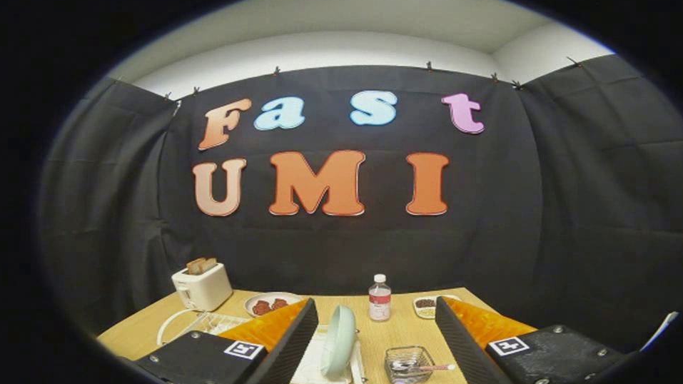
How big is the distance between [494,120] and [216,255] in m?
1.410

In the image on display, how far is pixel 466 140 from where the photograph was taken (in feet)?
2.736

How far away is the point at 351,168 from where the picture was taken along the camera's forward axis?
2.851 feet

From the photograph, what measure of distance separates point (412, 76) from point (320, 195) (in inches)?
28.26

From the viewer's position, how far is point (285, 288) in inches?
33.70

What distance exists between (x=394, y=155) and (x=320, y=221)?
1.301 ft

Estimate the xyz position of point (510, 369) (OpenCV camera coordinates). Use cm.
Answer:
(5.6, 6.6, 3.9)

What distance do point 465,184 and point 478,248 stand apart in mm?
296

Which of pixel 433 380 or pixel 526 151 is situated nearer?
pixel 433 380

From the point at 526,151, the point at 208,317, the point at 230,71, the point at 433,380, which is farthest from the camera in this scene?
the point at 230,71

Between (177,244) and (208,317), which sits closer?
(208,317)

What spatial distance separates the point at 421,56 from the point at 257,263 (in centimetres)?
147.4

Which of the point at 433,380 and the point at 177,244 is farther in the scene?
the point at 177,244

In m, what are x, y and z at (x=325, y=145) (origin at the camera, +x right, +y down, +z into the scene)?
(-0.063, -0.206, 0.892)

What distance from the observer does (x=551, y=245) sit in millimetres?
659

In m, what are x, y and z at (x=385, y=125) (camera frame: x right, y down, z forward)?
(0.166, -0.301, 0.874)

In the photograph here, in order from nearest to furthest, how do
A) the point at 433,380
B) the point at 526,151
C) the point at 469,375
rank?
the point at 469,375 < the point at 433,380 < the point at 526,151

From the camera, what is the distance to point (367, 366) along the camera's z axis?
378mm

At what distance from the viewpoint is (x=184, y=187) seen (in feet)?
3.208

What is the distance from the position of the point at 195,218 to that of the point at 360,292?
34.16 inches

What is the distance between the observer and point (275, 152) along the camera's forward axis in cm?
91.5

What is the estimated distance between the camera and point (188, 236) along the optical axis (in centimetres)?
96.5

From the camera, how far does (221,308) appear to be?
65.9 cm
